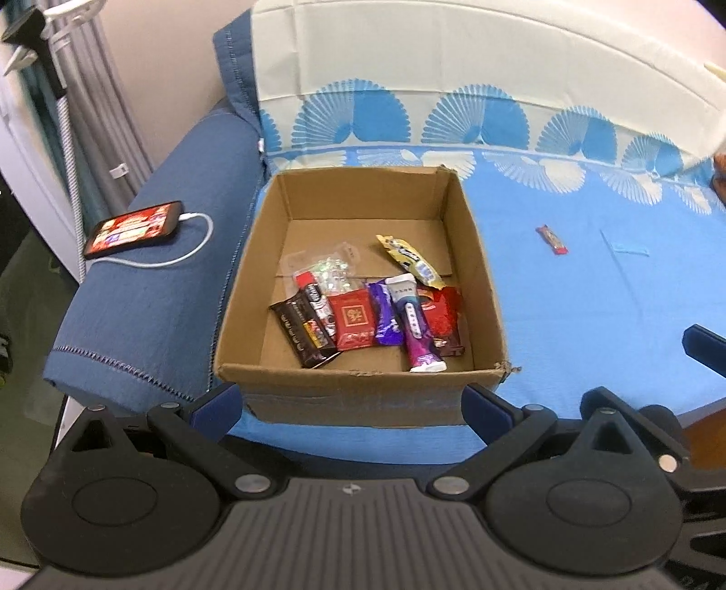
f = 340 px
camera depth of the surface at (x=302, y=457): 0.366 m
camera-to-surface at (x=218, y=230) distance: 0.459 m
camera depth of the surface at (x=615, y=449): 0.072 m
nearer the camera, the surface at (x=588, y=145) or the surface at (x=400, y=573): the surface at (x=400, y=573)
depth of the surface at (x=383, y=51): 0.555 m
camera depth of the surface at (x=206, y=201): 0.460 m
